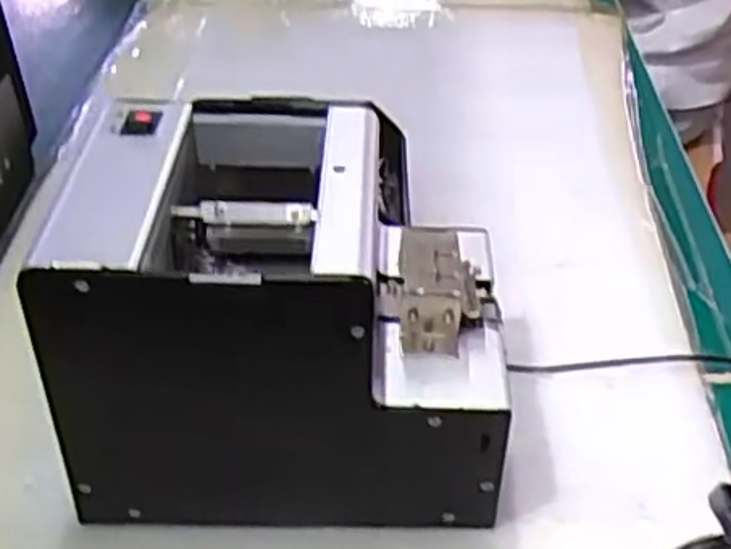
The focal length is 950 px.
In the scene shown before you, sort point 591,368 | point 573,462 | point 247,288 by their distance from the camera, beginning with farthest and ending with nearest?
point 591,368, point 573,462, point 247,288

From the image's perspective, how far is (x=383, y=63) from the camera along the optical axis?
79.3 centimetres

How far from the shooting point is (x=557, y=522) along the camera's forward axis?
1.376ft

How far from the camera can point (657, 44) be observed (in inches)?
45.61

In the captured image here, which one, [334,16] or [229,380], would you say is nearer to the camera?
[229,380]

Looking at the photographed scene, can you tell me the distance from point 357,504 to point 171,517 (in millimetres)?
80

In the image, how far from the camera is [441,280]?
40.3 cm

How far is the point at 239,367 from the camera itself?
36.3 centimetres

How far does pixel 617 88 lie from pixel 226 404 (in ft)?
1.62

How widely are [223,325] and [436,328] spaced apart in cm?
9.9

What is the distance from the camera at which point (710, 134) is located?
4.161 feet

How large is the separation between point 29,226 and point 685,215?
1.343ft

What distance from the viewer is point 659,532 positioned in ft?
1.37

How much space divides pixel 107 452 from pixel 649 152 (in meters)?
0.46

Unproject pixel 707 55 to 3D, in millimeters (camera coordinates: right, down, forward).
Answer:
(426, -272, 1165)

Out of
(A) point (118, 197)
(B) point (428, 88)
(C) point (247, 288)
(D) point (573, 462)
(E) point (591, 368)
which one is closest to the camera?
(C) point (247, 288)

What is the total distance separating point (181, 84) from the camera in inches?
29.80

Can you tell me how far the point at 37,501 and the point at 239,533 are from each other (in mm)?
92

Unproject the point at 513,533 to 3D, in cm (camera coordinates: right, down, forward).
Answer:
(6.5, 11.4, 41.5)

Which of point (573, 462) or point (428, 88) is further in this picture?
point (428, 88)

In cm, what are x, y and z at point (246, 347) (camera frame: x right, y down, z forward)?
(-4.4, 2.7, 35.6)

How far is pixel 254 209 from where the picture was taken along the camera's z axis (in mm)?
389

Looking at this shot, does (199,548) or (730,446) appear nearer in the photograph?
(199,548)
